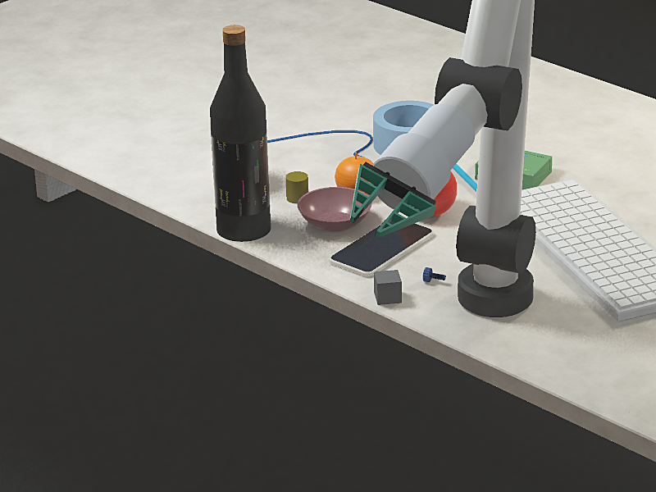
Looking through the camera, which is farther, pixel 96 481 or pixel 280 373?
pixel 280 373

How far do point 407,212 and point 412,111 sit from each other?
0.87 m

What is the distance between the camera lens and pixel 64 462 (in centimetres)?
377.4

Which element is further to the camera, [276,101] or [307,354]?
[307,354]

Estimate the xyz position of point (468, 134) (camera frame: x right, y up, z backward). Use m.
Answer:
(0.160, 0.127, -2.472)

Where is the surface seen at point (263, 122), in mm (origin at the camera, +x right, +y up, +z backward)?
(-87, 167, -2923)

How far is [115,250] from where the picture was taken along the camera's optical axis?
4.44 metres

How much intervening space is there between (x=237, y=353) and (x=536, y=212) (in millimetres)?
1193

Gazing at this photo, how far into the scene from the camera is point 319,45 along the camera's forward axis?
140.38 inches

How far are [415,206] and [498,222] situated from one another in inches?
14.06

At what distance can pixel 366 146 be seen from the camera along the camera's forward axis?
3.23 metres

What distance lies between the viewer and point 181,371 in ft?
13.21

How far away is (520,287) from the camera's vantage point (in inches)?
109.76

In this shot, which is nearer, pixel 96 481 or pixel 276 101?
pixel 276 101

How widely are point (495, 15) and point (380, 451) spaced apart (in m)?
1.39

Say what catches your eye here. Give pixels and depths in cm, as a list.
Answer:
- bolt (430, 275): 286.9 cm
- cylinder (296, 185): 306.6 cm

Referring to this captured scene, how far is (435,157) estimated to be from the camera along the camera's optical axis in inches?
95.02

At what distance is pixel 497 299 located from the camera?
2.77m
